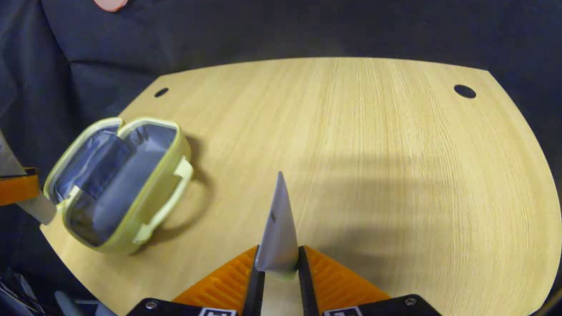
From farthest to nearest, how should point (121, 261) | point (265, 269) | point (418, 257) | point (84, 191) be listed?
point (84, 191), point (121, 261), point (418, 257), point (265, 269)

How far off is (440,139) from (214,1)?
2.016 ft

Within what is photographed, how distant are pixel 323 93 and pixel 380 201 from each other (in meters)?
0.288

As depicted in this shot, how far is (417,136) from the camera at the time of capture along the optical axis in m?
0.336

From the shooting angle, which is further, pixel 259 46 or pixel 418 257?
pixel 259 46

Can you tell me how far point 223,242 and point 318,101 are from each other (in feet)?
1.112

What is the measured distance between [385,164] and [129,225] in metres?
0.389

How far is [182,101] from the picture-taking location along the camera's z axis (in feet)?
1.917

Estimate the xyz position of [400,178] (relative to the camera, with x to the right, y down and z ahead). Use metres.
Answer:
(0.170, 0.034, 0.296)

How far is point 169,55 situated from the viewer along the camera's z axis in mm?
655

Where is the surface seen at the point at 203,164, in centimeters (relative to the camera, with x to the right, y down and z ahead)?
(-13.8, 1.3, 39.4)

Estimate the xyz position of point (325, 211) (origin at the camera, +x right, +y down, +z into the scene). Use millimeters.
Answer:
(58, 79, 289)

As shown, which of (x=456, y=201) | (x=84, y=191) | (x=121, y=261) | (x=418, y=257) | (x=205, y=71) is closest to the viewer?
(x=418, y=257)

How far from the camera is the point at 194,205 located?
335 millimetres

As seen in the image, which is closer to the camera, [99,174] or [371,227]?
[371,227]

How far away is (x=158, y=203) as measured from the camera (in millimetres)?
315

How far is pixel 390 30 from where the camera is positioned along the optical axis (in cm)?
42.1

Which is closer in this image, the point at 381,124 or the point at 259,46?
the point at 381,124

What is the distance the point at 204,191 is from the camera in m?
0.350

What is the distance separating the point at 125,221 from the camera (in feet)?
0.858

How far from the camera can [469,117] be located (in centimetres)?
33.3

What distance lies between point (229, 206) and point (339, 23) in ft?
1.663

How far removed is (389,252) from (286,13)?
578 millimetres
